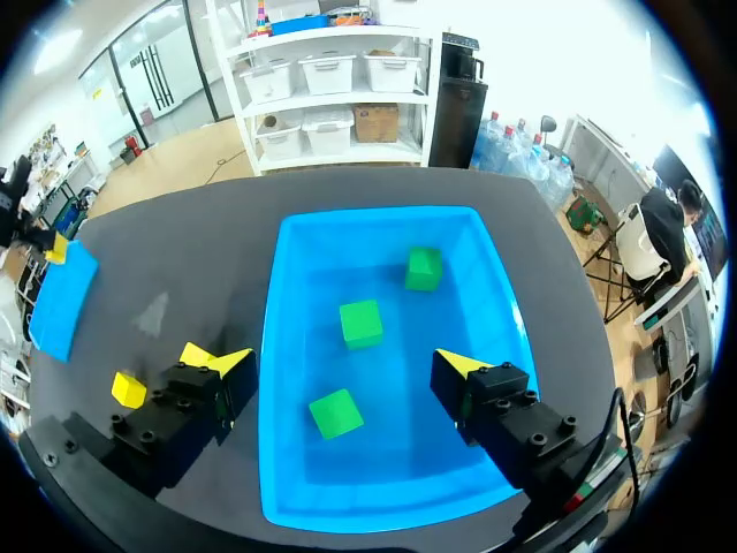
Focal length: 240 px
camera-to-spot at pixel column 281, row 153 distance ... 1.366 meters
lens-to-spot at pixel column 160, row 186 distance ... 1.800 meters
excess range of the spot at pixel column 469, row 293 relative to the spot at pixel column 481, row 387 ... 0.135 meters
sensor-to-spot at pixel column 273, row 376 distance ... 0.132 meters
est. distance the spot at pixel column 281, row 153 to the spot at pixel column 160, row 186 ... 1.587 meters
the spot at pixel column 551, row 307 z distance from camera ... 0.209 meters
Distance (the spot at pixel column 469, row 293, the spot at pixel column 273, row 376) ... 0.171 meters
